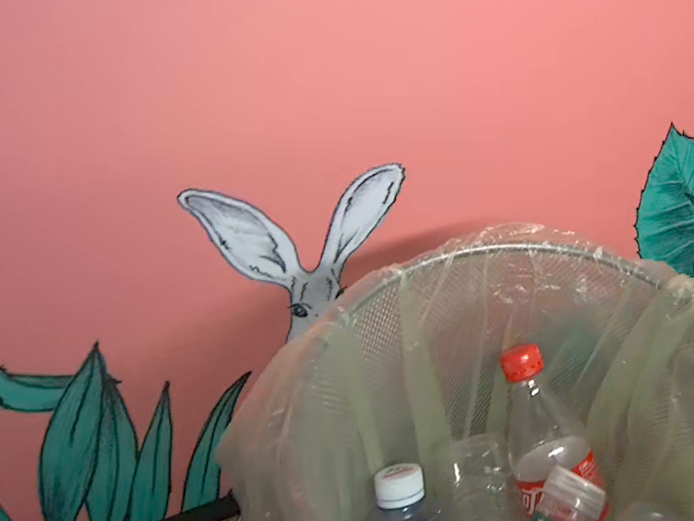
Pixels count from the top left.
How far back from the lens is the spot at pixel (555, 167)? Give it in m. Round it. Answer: 0.57
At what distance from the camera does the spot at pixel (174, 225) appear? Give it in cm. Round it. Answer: 51
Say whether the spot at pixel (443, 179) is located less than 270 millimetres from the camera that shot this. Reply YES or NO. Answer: NO
